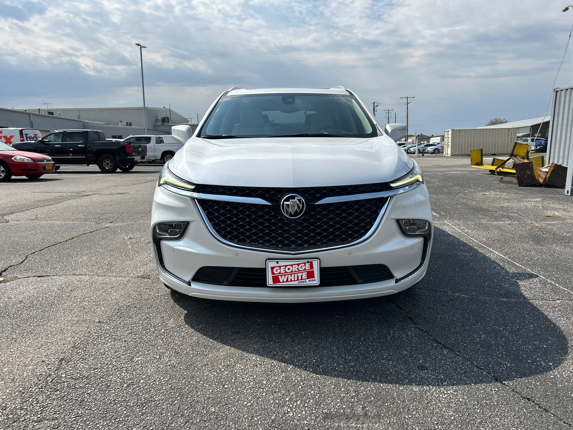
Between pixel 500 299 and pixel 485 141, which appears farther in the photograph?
pixel 485 141

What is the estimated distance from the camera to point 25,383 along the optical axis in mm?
2105

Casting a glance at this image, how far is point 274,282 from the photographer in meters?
2.40

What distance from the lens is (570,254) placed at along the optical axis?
172 inches

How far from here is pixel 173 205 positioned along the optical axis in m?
2.53

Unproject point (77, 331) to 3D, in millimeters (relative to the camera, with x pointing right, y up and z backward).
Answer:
(-1388, -772, -2668)

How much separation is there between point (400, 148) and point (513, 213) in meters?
4.42

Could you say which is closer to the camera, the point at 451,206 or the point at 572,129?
the point at 451,206

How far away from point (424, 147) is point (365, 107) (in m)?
54.5

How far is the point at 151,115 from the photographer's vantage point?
63781mm

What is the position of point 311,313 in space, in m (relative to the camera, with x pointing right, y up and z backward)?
(0.18, -0.70, -2.88)

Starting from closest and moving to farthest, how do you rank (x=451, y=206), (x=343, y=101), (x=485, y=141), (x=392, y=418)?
(x=392, y=418), (x=343, y=101), (x=451, y=206), (x=485, y=141)

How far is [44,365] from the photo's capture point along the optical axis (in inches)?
89.3

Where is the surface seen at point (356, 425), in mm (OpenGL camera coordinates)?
(313, -945, -1808)

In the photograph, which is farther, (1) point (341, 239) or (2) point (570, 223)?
(2) point (570, 223)

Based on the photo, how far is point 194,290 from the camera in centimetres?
252

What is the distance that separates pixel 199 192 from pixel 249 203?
0.33 m

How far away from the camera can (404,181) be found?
2.62m

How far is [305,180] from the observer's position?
2.43m

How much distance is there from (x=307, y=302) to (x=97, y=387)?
121 cm

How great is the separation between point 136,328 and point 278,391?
1.17 m

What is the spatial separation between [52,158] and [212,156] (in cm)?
1770

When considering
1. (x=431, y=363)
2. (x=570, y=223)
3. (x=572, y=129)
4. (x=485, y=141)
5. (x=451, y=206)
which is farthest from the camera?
(x=485, y=141)
